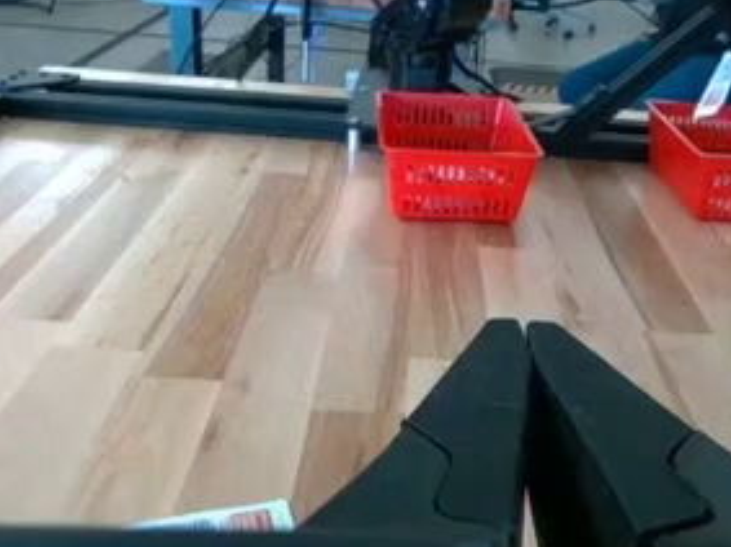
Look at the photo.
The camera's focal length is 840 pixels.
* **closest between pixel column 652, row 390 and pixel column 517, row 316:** pixel column 652, row 390
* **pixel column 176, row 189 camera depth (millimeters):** 650
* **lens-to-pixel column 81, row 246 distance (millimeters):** 557
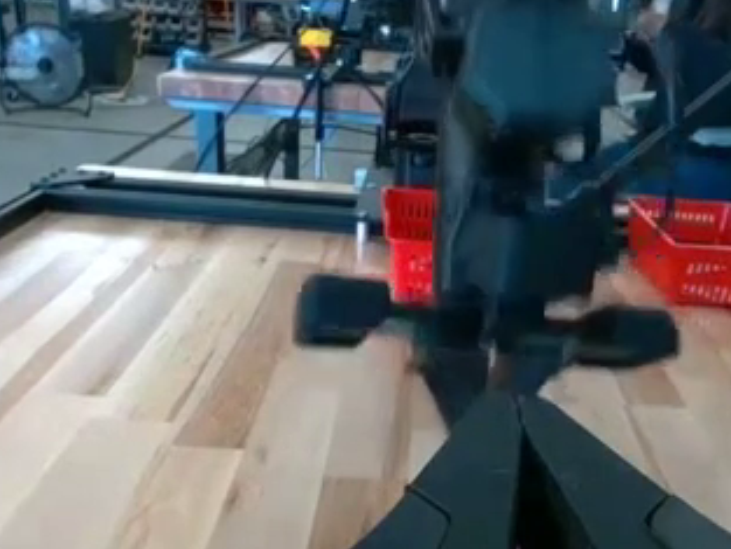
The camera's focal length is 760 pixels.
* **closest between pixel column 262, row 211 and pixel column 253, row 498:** pixel column 253, row 498
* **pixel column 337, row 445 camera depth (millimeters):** 423
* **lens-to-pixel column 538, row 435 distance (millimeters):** 87
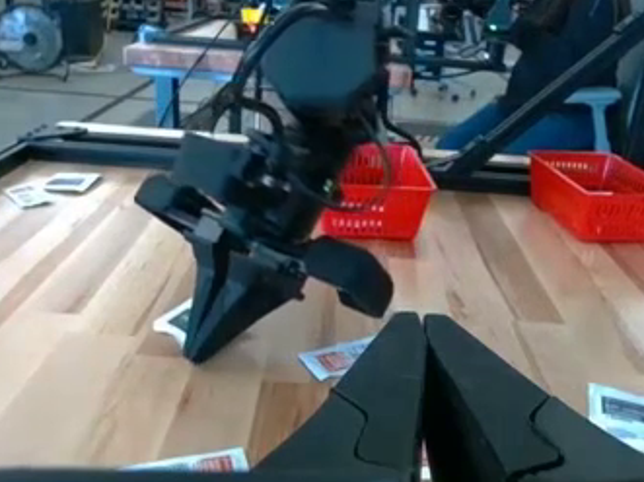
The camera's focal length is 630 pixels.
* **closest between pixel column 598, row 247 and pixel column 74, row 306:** pixel column 74, row 306
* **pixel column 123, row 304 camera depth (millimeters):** 480
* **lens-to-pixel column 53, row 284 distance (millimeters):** 504
